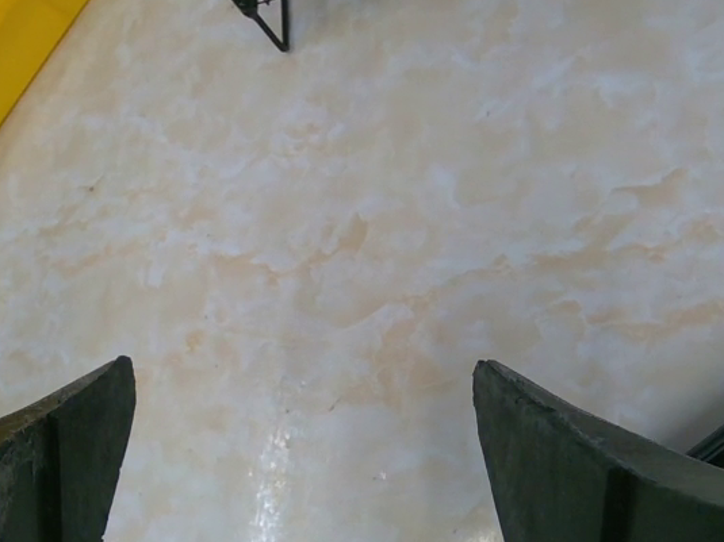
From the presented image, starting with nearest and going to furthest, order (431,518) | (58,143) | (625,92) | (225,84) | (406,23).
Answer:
(431,518) < (625,92) < (406,23) < (225,84) < (58,143)

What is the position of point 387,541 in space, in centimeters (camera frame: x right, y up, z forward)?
(1.1, -12.2, 26.1)

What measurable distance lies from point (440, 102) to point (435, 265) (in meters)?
0.090

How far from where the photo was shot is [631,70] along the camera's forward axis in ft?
0.919

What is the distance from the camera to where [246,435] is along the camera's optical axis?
0.303m

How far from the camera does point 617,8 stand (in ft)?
0.958

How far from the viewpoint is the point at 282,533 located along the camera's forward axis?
28.0cm

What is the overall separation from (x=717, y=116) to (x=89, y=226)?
0.368 meters

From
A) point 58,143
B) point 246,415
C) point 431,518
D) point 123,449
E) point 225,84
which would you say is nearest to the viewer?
point 123,449

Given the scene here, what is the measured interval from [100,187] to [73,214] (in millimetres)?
29

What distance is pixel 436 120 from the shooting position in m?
0.312

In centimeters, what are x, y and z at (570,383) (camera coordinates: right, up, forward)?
(8.7, -4.7, 25.1)

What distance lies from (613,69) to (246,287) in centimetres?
21.5

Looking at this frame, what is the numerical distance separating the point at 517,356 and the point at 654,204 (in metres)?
0.086

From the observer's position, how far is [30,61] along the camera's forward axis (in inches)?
18.05

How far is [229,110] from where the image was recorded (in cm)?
37.4

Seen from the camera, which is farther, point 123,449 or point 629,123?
point 629,123

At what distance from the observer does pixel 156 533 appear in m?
0.307

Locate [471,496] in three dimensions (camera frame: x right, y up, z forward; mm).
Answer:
(47, -98, 253)

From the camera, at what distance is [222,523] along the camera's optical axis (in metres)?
0.294

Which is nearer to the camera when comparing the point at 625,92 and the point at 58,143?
the point at 625,92

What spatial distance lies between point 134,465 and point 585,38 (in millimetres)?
329

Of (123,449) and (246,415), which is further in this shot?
(246,415)
